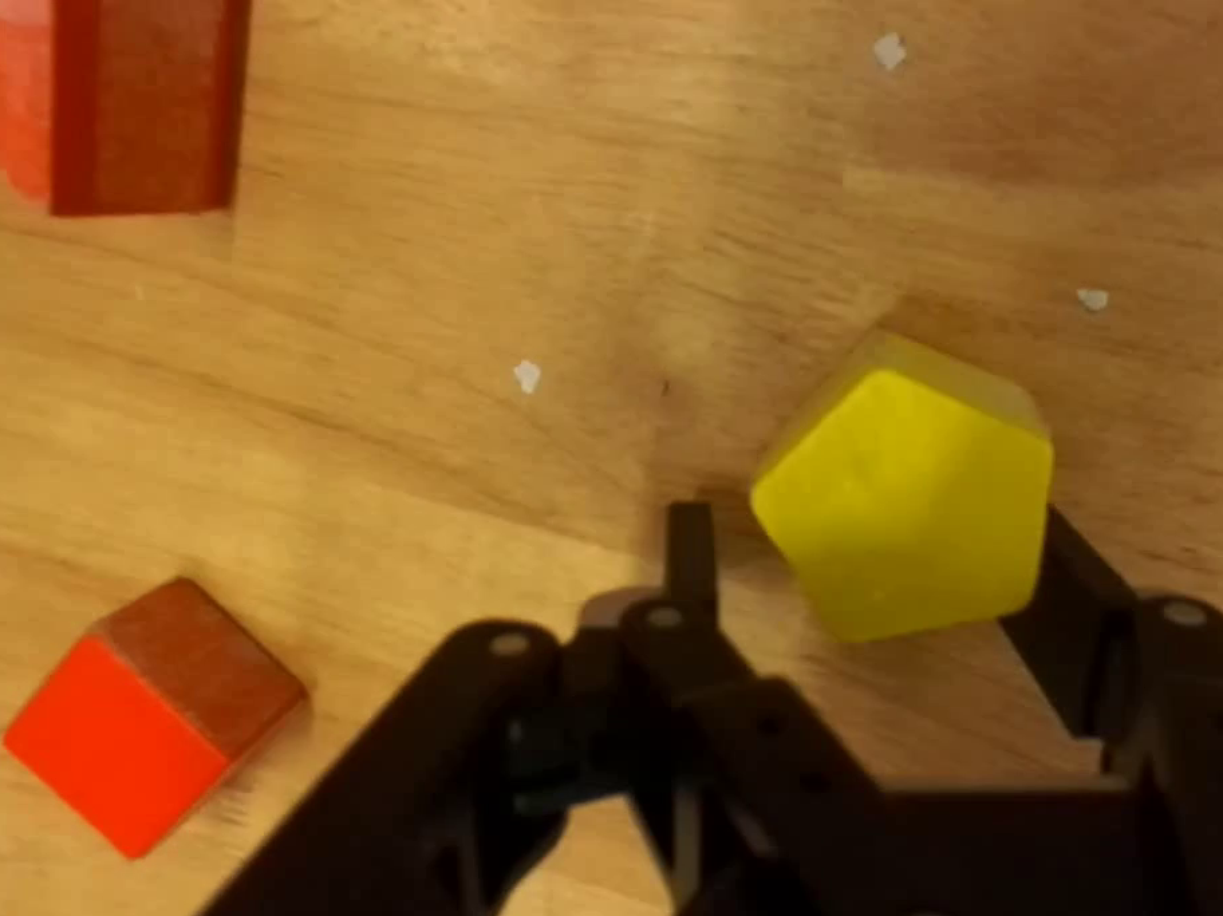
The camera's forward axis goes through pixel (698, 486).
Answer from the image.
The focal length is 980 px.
Give the 3D coordinates of the red wedge relative to the camera origin, in mm, with the axis convention x right, y down, z forward.
Answer:
(-88, -55, 142)
